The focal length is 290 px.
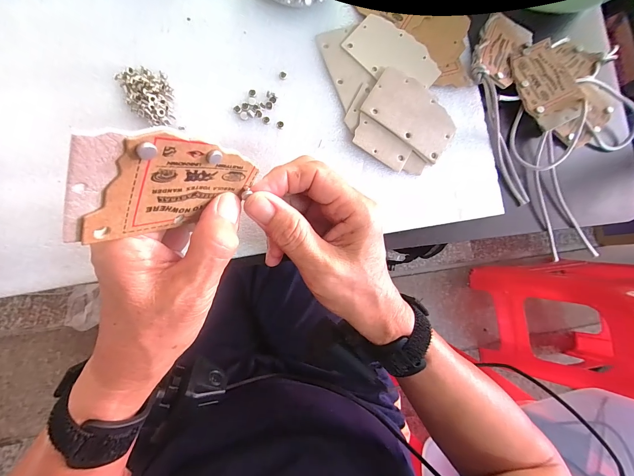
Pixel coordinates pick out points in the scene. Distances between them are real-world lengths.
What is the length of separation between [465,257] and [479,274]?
7.9 centimetres

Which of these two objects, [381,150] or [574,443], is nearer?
[381,150]

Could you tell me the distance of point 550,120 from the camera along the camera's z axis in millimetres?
288

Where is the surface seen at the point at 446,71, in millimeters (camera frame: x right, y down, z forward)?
(124, -159, 279)

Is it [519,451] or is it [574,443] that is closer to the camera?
[519,451]

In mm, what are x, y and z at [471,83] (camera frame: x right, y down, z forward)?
(151, -150, 284)

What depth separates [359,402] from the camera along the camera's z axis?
0.362 metres

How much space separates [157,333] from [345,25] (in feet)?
0.973

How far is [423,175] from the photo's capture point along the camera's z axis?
26.7 cm

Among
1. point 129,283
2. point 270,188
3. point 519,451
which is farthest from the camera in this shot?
point 519,451

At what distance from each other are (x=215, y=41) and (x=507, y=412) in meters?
0.400

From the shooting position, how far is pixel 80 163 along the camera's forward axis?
0.334 feet

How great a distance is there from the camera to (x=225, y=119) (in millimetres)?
246

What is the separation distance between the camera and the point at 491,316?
3.467 ft

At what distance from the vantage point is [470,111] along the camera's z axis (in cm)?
28.3

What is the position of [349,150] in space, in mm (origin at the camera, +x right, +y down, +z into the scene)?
(29, -78, 259)

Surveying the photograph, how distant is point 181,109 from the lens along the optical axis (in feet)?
0.789

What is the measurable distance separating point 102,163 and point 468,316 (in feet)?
3.983

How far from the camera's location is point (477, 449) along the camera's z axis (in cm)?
24.2

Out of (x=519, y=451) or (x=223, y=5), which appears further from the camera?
(x=223, y=5)

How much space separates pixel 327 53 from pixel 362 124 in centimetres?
7.5

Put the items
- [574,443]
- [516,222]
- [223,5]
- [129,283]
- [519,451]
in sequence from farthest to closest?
[574,443] → [516,222] → [223,5] → [519,451] → [129,283]

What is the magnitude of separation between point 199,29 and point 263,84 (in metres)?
0.072
